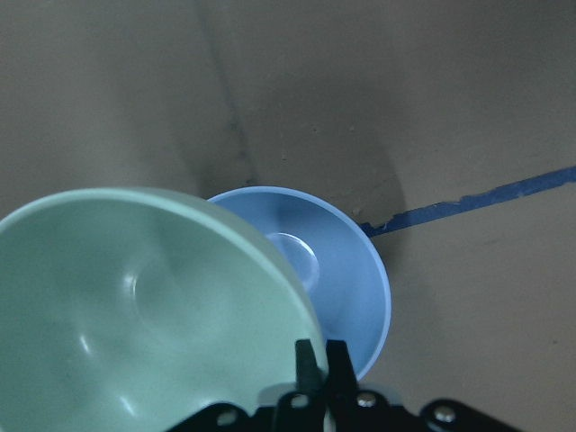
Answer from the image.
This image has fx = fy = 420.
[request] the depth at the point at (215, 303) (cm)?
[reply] Along the camera's viewing axis, the point at (215, 303) is 19.7 centimeters out.
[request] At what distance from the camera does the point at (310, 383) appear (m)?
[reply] The z-distance from the camera to the point at (310, 383) is 0.125 meters.
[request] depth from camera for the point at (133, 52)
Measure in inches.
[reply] From the lens, the point at (133, 52) is about 10.3 inches away.
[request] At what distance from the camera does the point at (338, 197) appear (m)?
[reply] The distance from the camera to the point at (338, 197) is 0.267 meters.
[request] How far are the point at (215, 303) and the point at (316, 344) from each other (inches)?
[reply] The distance of the point at (215, 303) from the point at (316, 344) is about 2.9 inches.
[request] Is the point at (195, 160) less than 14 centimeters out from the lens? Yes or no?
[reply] no
